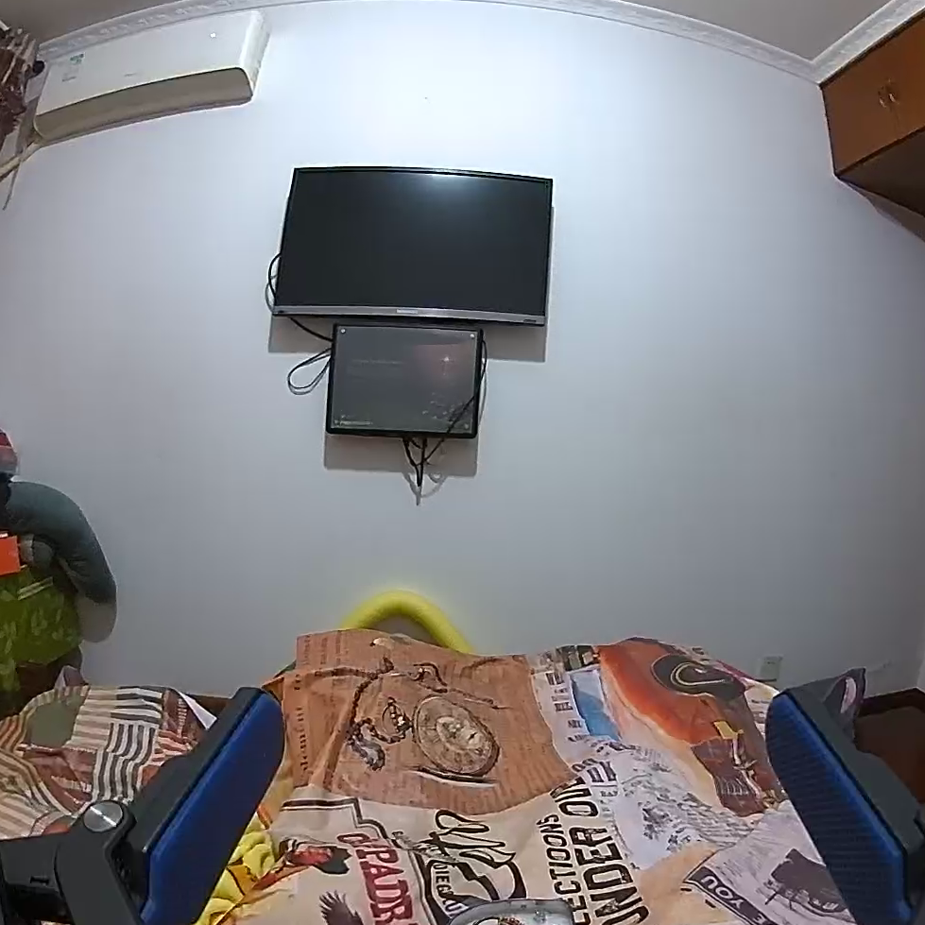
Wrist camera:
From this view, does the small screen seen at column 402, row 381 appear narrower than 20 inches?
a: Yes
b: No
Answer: a
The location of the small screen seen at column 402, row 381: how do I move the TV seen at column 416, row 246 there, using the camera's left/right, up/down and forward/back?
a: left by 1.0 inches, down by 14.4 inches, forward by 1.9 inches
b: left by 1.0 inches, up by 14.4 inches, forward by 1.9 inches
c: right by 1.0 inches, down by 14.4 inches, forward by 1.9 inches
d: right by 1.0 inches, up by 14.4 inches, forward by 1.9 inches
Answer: a
